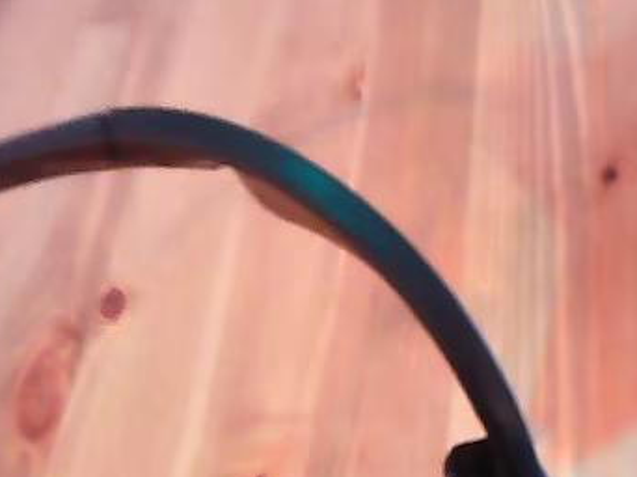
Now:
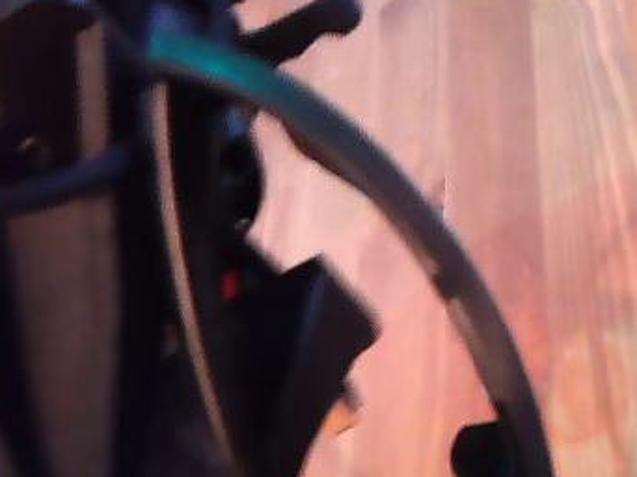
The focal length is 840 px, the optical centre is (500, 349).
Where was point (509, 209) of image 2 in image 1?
[436, 120]
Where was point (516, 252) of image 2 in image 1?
[439, 167]
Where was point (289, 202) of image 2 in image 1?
[170, 37]
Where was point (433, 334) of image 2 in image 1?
hidden
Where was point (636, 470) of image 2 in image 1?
[536, 414]
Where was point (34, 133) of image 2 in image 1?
moved
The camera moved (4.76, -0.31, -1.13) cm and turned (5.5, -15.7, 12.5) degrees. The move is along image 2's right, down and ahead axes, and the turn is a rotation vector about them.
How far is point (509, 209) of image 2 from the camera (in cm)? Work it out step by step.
Match in image 1: (436, 120)
Lens distortion: small
Corrected for the turn = (436, 120) rotated by (-5.5, 15.7, -12.5) degrees = (626, 197)
Shift in x = 626 − 509 = 117 px
Pixels from centre = 626 − 500 = 126 px
Depth = (focal length × move right − pixels from centre × move ahead) ÷ shift = (840 × 4.76 − 126 × (-1.13)) ÷ 117 = (3998.4 − (-142.38)) ÷ 117 = 4140.78 ÷ 117 = 35.4 cm
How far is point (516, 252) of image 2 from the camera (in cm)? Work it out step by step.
Match in image 1: (439, 167)
Lens distortion: small
Corrected for the turn = (439, 167) rotated by (-5.5, 15.7, -12.5) degrees = (640, 240)
Shift in x = 640 − 516 = 124 px
Pixels from centre = 640 − 500 = 140 px
Depth = (focal length × move right − pixels from centre × move ahead) ÷ shift = (840 × 4.76 − 140 × (-1.13)) ÷ 124 = (3998.4 − (-158.2)) ÷ 124 = 4156.6 ÷ 124 = 33.5 cm
